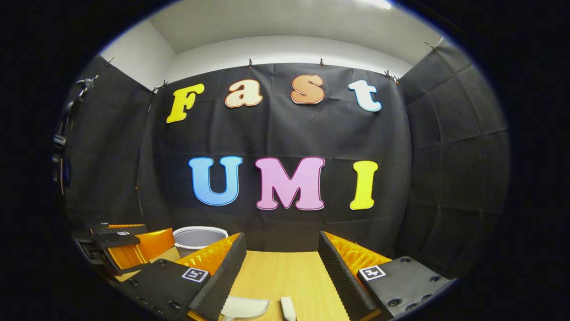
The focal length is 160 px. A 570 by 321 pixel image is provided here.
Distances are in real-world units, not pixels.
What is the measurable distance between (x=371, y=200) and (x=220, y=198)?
2.599 ft

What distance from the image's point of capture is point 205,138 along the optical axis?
0.725 m

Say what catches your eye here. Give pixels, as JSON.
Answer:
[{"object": "broom", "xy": [289, 312]}]

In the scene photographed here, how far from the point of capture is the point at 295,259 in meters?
0.624

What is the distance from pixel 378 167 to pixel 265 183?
0.607 meters

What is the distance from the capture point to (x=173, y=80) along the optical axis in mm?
760

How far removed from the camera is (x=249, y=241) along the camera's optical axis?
2.283 ft

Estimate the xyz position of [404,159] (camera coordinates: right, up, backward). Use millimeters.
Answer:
(732, 22, -737)

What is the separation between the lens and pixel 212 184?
27.97 inches

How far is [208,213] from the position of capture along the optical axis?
0.700 m

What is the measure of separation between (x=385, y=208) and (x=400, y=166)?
29.8 cm

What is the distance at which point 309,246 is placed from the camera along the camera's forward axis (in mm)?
696

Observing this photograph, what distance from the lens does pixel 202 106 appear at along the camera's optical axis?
73.7 centimetres

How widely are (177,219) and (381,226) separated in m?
1.215

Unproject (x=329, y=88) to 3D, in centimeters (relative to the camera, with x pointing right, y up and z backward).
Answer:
(25.1, 46.1, -76.1)
